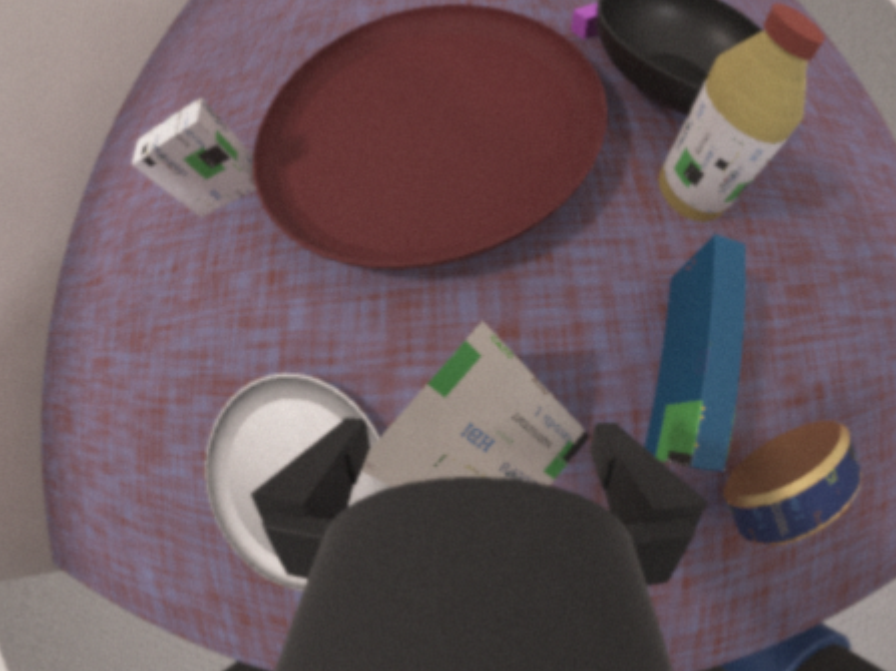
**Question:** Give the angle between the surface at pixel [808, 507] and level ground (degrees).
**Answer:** 28 deg

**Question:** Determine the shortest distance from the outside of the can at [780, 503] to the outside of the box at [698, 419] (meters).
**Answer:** 0.031 meters

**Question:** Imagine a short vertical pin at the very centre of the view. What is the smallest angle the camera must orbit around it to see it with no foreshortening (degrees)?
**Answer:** 75 deg

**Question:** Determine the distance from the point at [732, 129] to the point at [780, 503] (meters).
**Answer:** 0.195 meters

